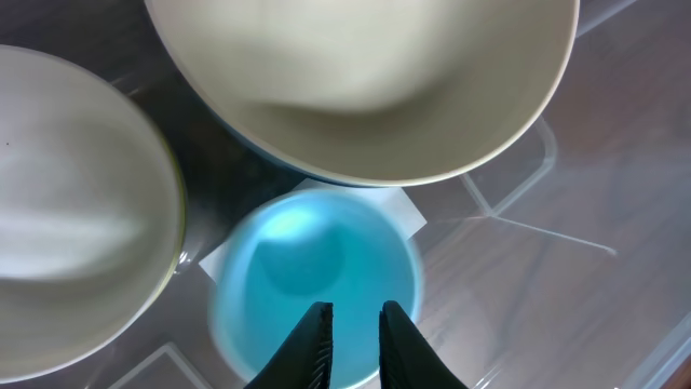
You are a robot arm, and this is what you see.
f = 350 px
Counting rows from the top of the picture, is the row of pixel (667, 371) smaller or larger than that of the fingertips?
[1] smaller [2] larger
2
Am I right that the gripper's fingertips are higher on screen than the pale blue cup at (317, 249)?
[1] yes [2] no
2
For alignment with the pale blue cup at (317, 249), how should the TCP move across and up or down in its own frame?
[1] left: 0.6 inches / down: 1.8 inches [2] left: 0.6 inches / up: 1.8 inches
1
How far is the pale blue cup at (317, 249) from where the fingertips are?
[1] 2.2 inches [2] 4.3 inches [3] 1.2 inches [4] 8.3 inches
2
